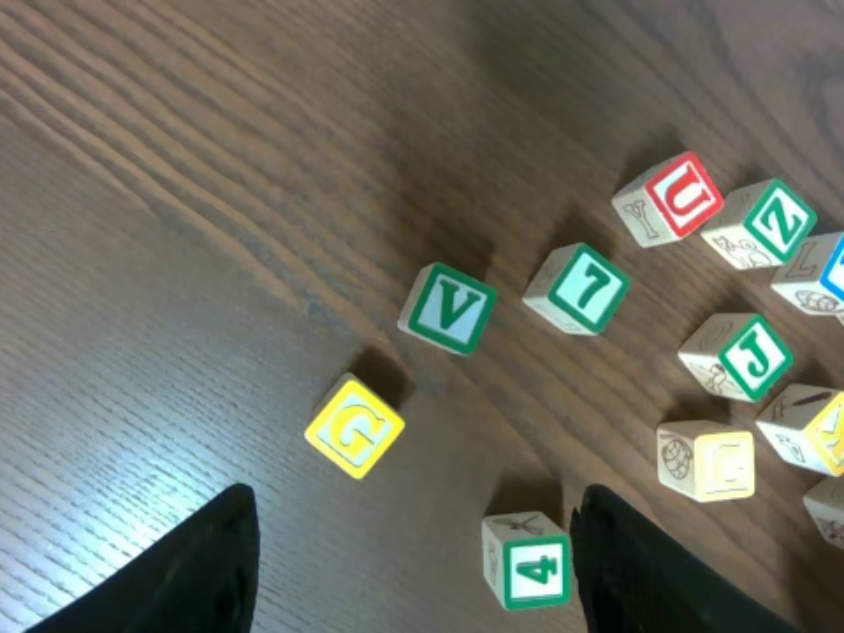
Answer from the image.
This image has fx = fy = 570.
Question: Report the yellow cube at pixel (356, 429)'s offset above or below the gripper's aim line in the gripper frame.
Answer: For the arm to point straight at the yellow cube at pixel (356, 429), its up/down shift in the gripper's frame is 6.9 centimetres down.

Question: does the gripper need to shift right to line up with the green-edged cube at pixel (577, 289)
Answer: yes

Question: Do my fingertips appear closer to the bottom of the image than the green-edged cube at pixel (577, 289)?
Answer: Yes.

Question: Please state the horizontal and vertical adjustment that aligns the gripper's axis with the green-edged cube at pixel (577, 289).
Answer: In the tool frame, pointing the fingers straight at the green-edged cube at pixel (577, 289) calls for a shift of 7.1 centimetres right and 2.5 centimetres down.

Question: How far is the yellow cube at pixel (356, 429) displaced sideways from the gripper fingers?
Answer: For the yellow cube at pixel (356, 429): 2.2 centimetres left.

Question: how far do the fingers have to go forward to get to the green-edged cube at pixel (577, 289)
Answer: 15.4 centimetres.

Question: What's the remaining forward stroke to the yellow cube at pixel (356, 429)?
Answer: About 11.4 centimetres, forward only.

